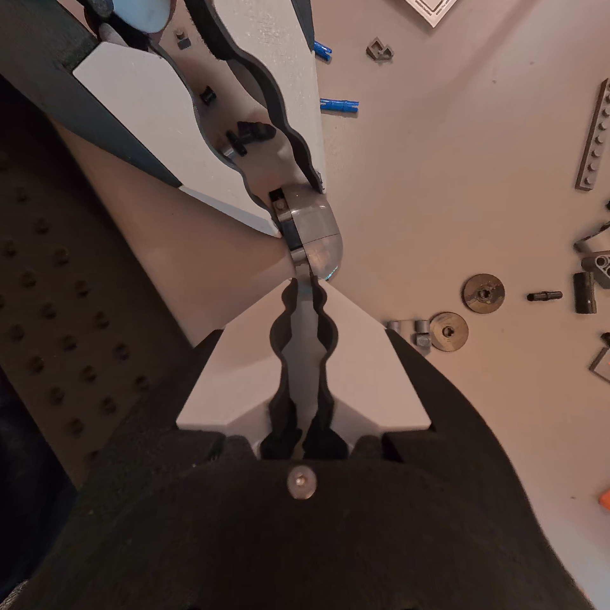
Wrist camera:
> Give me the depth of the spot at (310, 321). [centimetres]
16.2
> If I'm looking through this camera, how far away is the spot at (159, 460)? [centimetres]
5.6
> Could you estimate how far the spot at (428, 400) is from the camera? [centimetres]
7.0
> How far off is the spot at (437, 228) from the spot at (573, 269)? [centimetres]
8.4
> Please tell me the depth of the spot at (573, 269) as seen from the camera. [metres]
0.153
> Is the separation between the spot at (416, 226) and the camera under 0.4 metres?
yes
